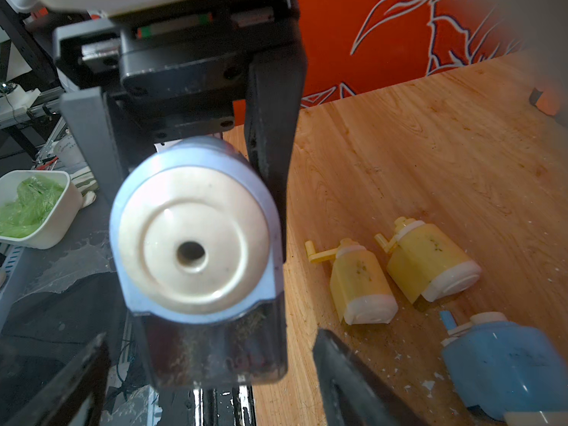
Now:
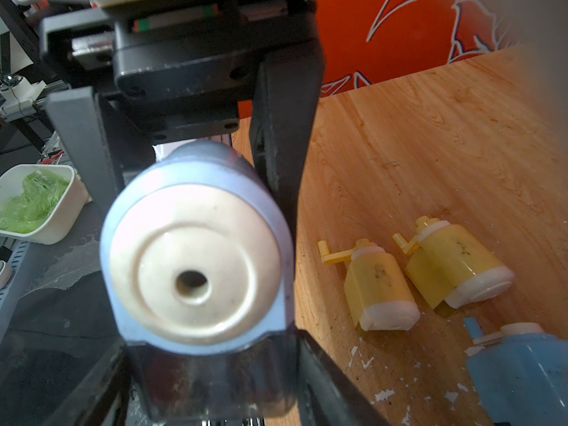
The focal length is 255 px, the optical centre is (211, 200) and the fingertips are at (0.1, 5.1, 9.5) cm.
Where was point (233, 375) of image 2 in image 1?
[230, 345]
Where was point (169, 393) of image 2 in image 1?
[171, 366]
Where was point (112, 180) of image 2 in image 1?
[119, 171]
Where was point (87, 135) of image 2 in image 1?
[96, 131]
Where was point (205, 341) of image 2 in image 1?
[203, 310]
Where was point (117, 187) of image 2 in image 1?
[123, 177]
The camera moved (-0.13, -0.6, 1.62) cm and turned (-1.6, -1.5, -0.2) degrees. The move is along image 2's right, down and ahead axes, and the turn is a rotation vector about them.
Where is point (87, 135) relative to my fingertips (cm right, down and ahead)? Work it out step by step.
In image 1: (96, 131)
Lens distortion: small
Corrected for the turn = (96, 131) rotated by (1.6, 1.5, 0.2) degrees = (103, 124)
Disparity in x = 103 − 87 = 16 px
Pixels from centre = 103 − 211 = -108 px
Depth = (focal length × move right − pixels from centre × move ahead) ÷ disparity = (255 × (-0.13) − (-108) × 1.62) ÷ 16 = (-33.15 − (-174.96)) ÷ 16 = 141.81 ÷ 16 = 8.9 cm
Right of the camera ≈ -4.3 cm
Down from the camera ≈ -2.1 cm
From the fingertips = (right, down, depth) − fingertips = (-4.3, -2.1, 8.9) − (0.1, 5.1, 9.5) = (-4.4, -7.2, -0.6) cm
Between the fingers? no
